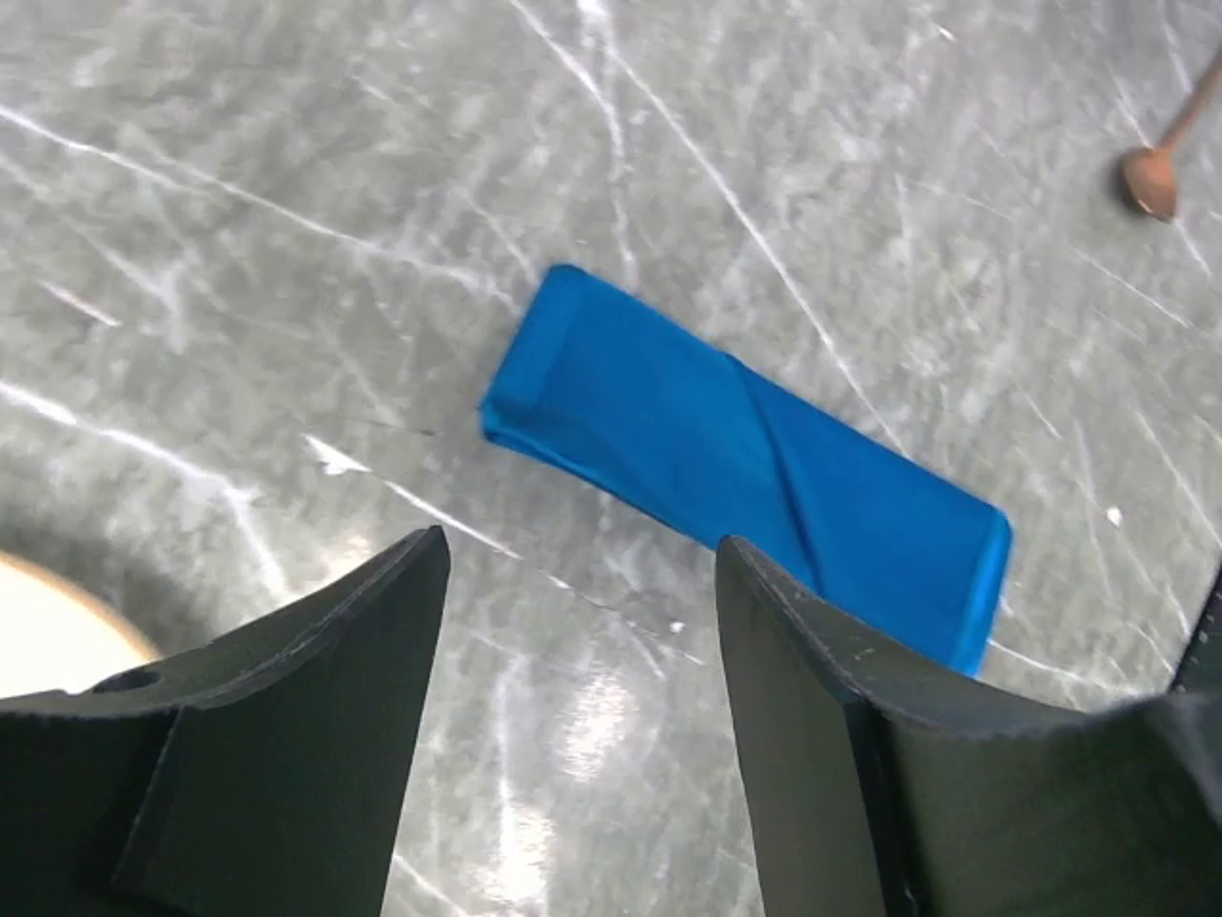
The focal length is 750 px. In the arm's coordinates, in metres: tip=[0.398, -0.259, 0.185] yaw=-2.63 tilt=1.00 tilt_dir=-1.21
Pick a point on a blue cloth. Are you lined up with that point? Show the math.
Blue cloth: at (604, 390)
Where the gripper would land if lowered straight down: (508, 544)
Gap right in the image ≈ 0.035 m
Gap up in the image ≈ 0.063 m
Image right, in the arm's axes = (cos(yaw), sin(yaw)) = (cos(-2.63), sin(-2.63)) = (-0.872, -0.490)
Image up, in the arm's axes = (-sin(yaw), cos(yaw)) = (0.490, -0.872)
Move = gap right · image right + gap up · image up = 0.035 · (-0.872, -0.490) + 0.063 · (0.490, -0.872) = (0.000, -0.072) m
Target = tip + move = (0.398, -0.259) + (0.000, -0.072) = (0.398, -0.331) m
Distance to move = √(0.000² + (-0.072)²) = 0.072 m
Lined up (within 0.02 m)? 0.072 ≥ 0.02, so no
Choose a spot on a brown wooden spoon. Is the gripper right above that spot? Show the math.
Brown wooden spoon: at (1148, 167)
Where the gripper would land if lowered straight down: (508, 544)
Gap right in the image ≈ 0.332 m
Gap up in the image ≈ 0.200 m
Image right, in the arm's axes = (cos(yaw), sin(yaw)) = (cos(-2.63), sin(-2.63)) = (-0.872, -0.490)
Image up, in the arm's axes = (-sin(yaw), cos(yaw)) = (0.490, -0.872)
Move = gap right · image right + gap up · image up = 0.332 · (-0.872, -0.490) + 0.200 · (0.490, -0.872) = (-0.192, -0.337) m
Target = tip + move = (0.398, -0.259) + (-0.192, -0.337) = (0.206, -0.596) m
Distance to move = √((-0.192)² + (-0.337)²) = 0.388 m
Lined up (within 0.02 m)? 0.388 ≥ 0.02, so no
